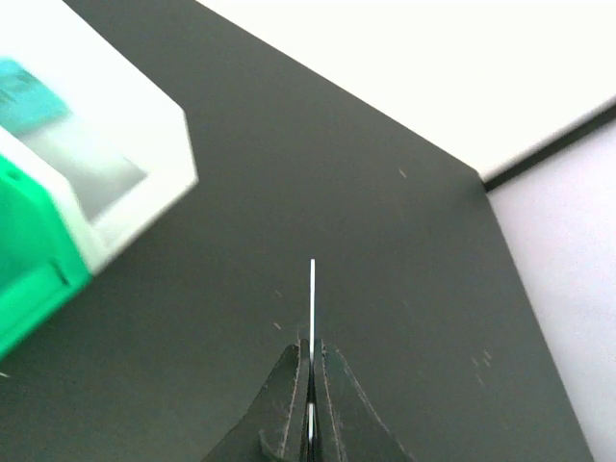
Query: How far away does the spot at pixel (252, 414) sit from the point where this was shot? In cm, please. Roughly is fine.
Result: 6 centimeters.
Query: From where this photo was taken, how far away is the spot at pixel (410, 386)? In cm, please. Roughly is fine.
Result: 41 centimeters.
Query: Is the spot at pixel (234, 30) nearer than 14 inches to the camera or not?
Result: No.
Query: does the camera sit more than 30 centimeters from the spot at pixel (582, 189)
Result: Yes.
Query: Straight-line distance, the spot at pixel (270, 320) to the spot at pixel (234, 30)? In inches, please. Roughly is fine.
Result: 17 inches.
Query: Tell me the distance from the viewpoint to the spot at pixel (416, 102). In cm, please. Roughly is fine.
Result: 70 centimeters.
